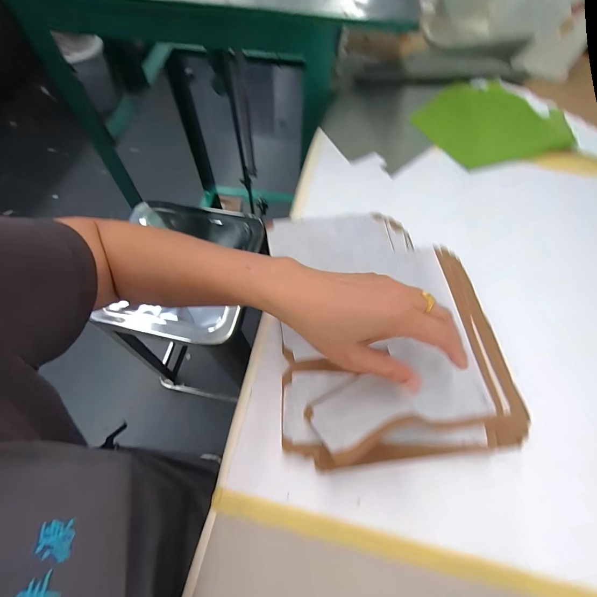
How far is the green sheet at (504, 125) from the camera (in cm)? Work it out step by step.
Opposite edges: (424, 136), (561, 110)
Actual size ≈ 22.7 cm
Size in pixels = √((561 − 424)² + (136 − 110)²) = 139 px
Focal length ≈ 320 px
Distance from the camera = focal length × actual size / size in pixels = 320 × 22.7 / 139 = 52.3 cm
